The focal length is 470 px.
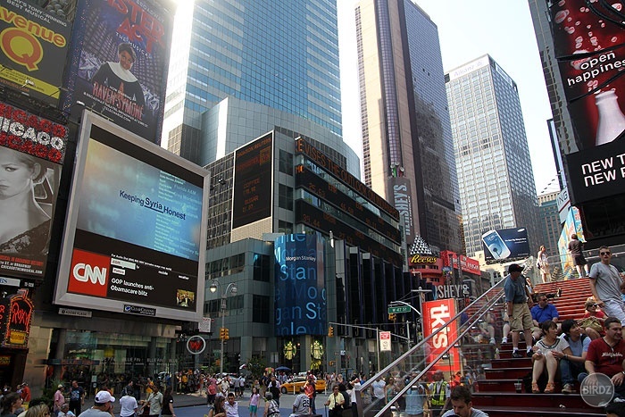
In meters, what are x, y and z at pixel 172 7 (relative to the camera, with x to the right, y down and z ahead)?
(-13.59, -19.54, 46.00)

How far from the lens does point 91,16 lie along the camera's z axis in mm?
37000

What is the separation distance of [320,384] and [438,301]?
18805mm

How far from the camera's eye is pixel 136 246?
98.6ft

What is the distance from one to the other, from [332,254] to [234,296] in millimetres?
13557

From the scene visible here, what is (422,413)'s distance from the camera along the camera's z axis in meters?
8.62

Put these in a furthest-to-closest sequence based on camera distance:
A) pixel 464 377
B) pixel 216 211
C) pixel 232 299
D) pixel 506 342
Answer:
pixel 216 211, pixel 232 299, pixel 506 342, pixel 464 377

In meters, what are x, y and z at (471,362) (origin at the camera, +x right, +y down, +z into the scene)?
(3.49, 3.36, 10.35)

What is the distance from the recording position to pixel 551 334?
26.8 feet

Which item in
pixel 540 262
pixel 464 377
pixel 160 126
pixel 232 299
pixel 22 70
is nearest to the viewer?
pixel 464 377

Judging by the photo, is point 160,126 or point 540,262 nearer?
point 540,262

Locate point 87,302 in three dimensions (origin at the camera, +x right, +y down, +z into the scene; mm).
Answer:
(-12769, 5310, 26781)

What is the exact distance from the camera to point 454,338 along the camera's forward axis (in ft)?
37.2

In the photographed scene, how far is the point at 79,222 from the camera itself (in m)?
27.4

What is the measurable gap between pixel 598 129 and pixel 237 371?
4528 centimetres

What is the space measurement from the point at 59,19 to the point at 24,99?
796 cm

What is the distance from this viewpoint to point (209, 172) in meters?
38.8

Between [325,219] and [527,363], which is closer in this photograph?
[527,363]

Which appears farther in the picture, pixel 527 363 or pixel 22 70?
pixel 22 70

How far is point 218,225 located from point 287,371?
1065 inches

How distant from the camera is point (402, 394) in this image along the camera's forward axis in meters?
8.47

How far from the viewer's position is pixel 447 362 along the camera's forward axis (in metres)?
9.75

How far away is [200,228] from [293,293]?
2249cm
